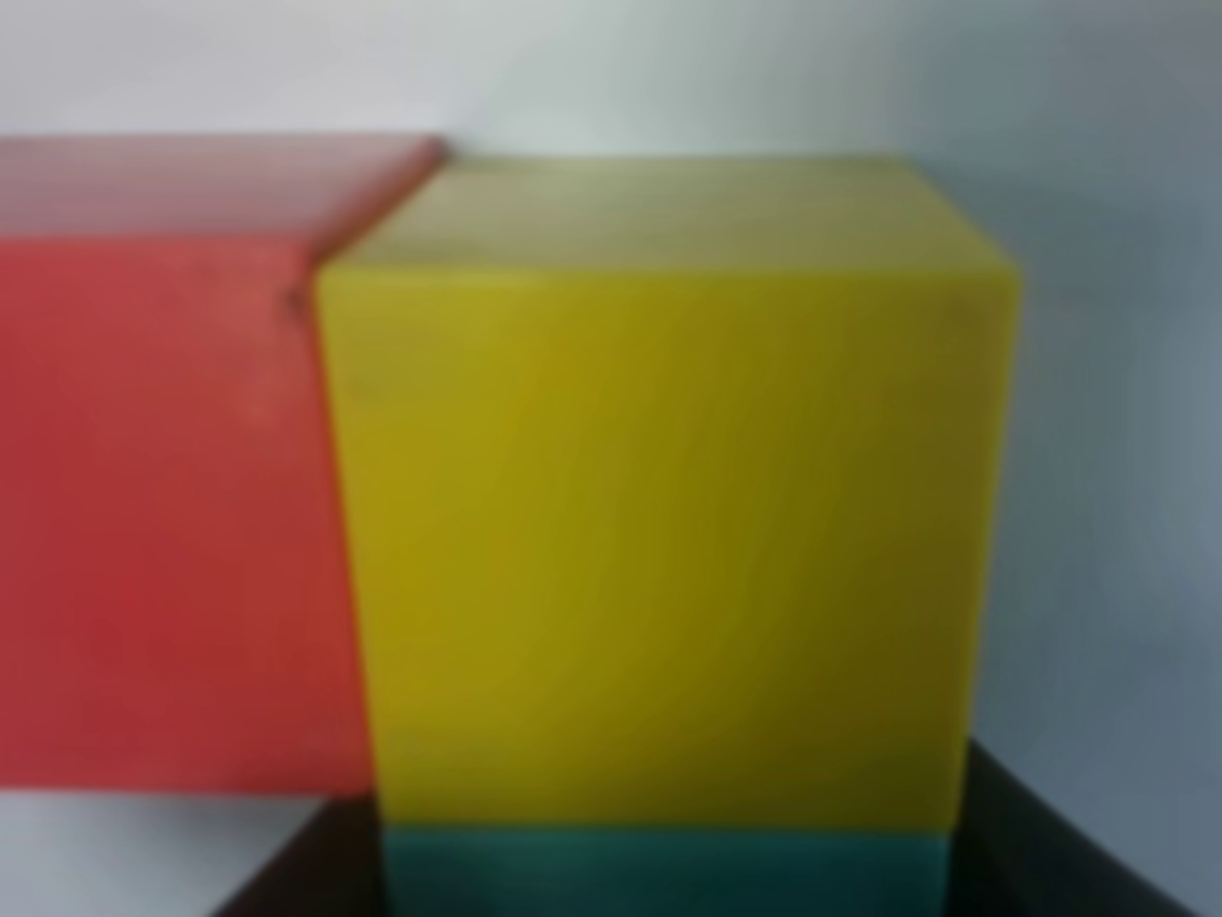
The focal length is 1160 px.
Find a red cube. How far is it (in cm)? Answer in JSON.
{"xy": [174, 497], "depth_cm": 8.0}
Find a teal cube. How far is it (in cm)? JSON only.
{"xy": [667, 870], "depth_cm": 9.1}
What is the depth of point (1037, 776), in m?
0.128
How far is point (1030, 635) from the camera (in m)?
0.120
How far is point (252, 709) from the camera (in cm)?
8.8
